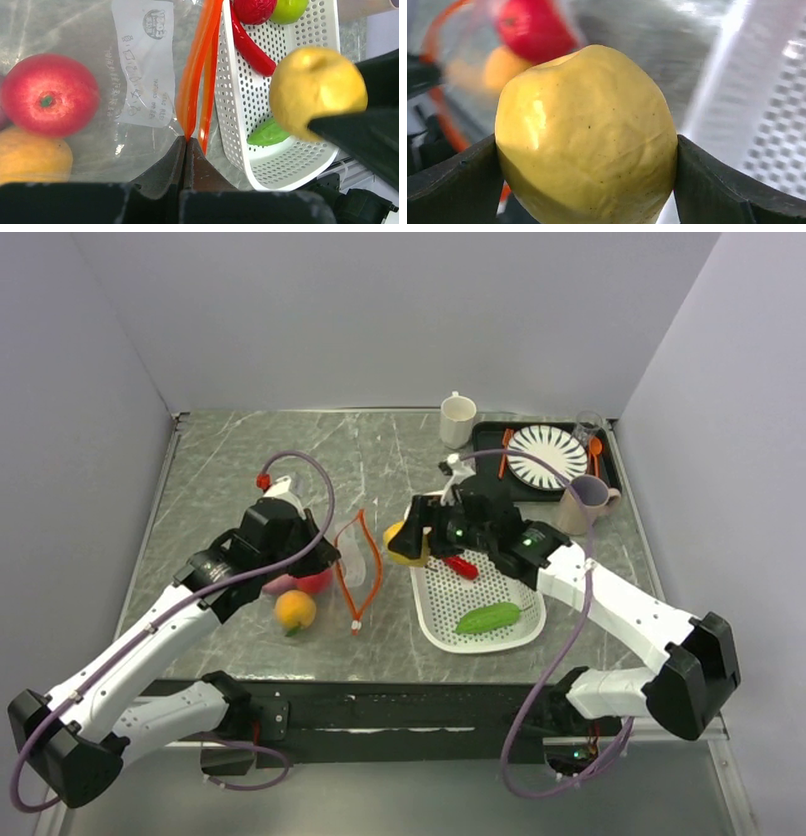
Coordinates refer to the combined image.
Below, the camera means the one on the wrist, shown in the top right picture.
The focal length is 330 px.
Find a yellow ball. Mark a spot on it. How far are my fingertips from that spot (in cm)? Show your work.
Where the fingertips would meet: at (587, 141), depth ≈ 14.9 cm
Yellow ball: at (586, 144), depth ≈ 11.0 cm
Forward = object depth − fingertip depth = 11.0 − 14.9 = -3.9 cm
Right of the fingertips ≈ 0.1 cm
Down from the fingertips ≈ -0.4 cm
Total distance = √(forward² + right² + down²) = √((-3.9)² + 0.1² + (-0.4)²) = 3.9 cm
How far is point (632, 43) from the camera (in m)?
0.361
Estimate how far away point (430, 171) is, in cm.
9.8
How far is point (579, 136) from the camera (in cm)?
11.0
